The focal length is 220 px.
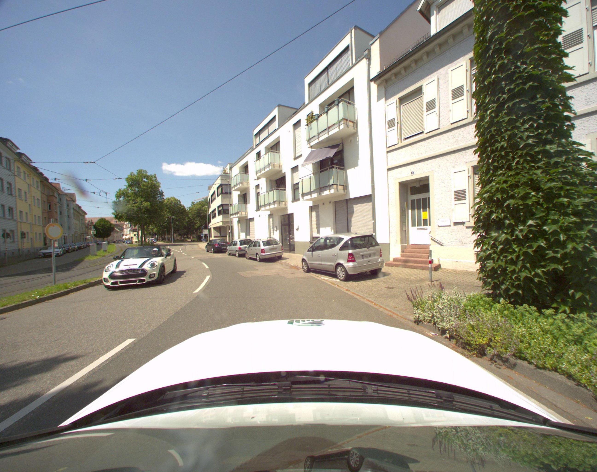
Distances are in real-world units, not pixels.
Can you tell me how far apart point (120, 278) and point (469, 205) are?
32.0 feet

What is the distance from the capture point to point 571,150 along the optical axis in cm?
297

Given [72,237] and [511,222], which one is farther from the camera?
[72,237]

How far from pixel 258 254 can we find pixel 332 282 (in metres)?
7.60

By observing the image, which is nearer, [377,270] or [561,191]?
[561,191]

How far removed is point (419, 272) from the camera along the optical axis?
8.01 m

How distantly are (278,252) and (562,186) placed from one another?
12.3 meters

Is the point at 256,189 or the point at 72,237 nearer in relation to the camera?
the point at 256,189

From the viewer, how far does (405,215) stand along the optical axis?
1008 cm

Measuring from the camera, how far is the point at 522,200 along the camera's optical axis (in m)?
2.85

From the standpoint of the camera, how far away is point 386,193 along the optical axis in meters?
10.3

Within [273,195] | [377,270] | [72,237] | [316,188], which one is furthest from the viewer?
[72,237]

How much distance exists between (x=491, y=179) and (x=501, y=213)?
1.73 feet

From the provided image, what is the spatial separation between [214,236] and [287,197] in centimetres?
2960

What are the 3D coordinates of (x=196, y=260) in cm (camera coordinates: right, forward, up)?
(-783, 1645, -186)

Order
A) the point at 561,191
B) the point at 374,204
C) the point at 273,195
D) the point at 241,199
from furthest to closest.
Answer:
the point at 241,199 → the point at 273,195 → the point at 374,204 → the point at 561,191

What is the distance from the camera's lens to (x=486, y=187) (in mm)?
3111

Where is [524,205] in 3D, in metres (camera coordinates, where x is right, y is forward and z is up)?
(2.87, 2.89, 0.38)

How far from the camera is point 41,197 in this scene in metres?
41.8

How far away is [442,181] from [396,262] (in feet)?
11.6

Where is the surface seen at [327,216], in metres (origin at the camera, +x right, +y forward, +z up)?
(1.52, 13.71, 1.07)

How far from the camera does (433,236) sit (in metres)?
8.63

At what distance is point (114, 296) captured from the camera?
6558 millimetres
